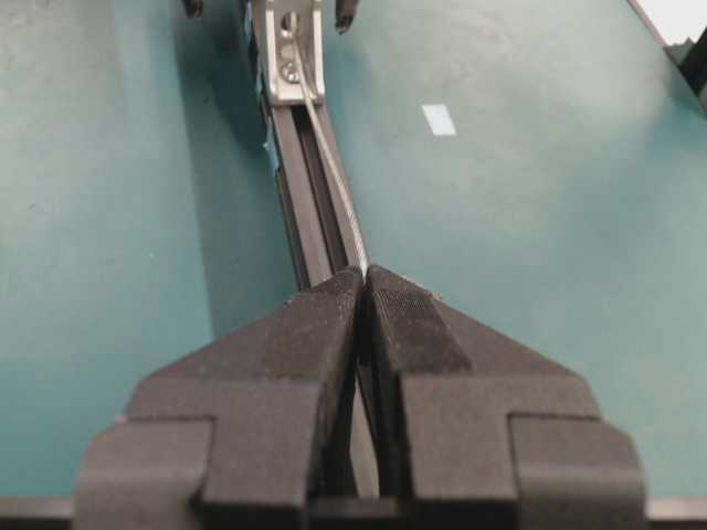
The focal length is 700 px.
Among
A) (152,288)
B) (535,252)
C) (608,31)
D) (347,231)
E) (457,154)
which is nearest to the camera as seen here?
(347,231)

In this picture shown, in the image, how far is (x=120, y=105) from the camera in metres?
0.280

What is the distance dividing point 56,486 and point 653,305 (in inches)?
8.32

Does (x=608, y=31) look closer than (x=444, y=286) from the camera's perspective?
No

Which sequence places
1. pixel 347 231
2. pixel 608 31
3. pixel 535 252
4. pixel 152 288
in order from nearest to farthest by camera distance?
pixel 347 231
pixel 152 288
pixel 535 252
pixel 608 31

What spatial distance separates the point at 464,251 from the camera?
26.3 cm

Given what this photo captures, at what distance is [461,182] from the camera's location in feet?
0.926

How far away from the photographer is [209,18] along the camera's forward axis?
31.8 centimetres

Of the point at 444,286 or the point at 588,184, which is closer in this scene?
the point at 444,286

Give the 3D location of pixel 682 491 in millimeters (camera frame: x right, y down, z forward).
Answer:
(107, 73, 220)

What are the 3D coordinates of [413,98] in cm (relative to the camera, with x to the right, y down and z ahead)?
(3.1, -7.1, 30.7)

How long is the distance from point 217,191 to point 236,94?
5.3 cm

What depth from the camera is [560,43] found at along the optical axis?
1.129 feet

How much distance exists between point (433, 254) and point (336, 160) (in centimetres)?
5.6

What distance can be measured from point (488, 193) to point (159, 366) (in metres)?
0.144

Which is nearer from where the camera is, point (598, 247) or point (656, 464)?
point (656, 464)

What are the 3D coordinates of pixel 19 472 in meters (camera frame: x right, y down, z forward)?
(-0.091, 0.059, 0.196)

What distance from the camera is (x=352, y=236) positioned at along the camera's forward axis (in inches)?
8.31

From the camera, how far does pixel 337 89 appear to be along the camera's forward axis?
0.303m

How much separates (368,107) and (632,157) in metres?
0.117

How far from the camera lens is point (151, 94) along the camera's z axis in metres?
0.286

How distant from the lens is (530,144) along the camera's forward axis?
0.301m

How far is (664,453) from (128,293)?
0.601 feet
